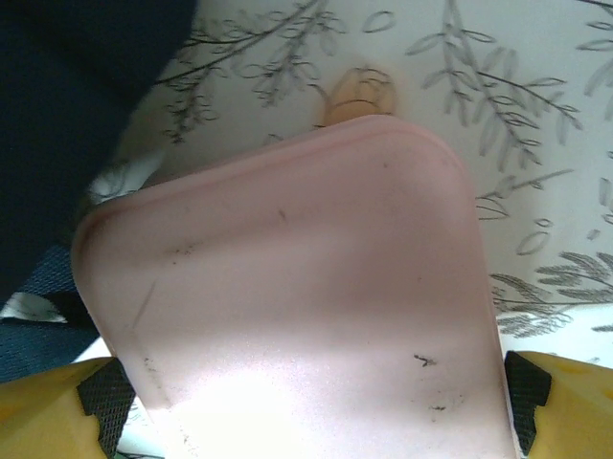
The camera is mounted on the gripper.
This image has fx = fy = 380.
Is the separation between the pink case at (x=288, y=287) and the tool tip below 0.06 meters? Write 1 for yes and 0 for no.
1
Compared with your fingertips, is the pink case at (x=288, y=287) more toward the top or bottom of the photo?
top
